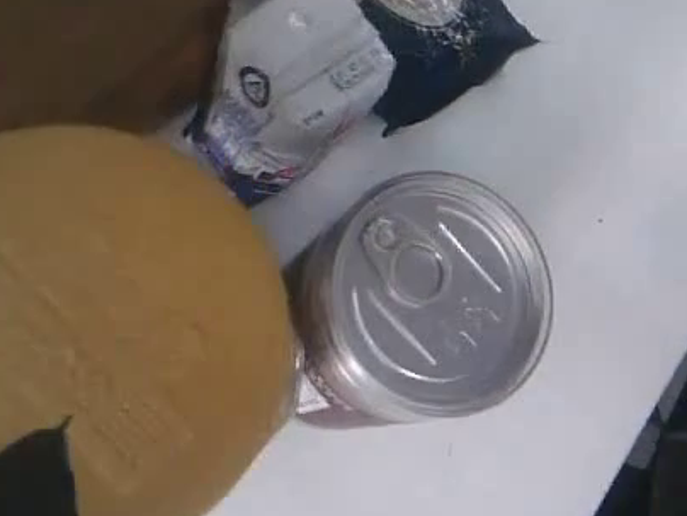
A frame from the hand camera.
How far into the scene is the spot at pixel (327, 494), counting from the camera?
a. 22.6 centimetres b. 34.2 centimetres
b
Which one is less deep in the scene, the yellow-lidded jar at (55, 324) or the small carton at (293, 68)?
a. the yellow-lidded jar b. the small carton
a
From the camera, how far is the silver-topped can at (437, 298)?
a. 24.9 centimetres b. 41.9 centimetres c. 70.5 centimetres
a
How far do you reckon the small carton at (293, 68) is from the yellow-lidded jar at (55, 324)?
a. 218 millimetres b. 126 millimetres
b
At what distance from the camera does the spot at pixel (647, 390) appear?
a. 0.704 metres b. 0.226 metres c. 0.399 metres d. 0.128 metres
c
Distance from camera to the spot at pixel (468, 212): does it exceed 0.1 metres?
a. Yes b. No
a
